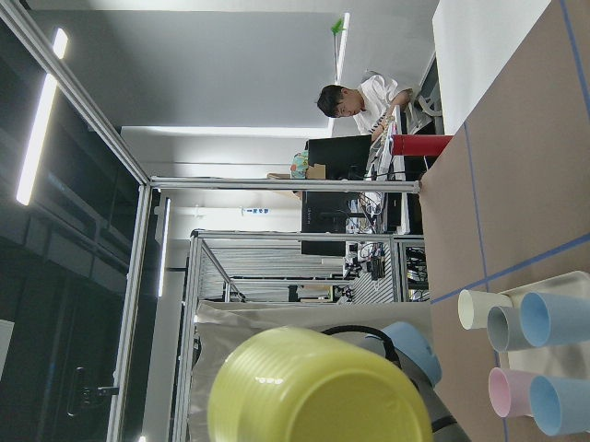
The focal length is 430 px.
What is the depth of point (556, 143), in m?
0.690
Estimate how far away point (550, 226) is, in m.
0.705
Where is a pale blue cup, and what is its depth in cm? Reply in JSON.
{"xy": [554, 319], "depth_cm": 56.2}
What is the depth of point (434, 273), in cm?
127.7
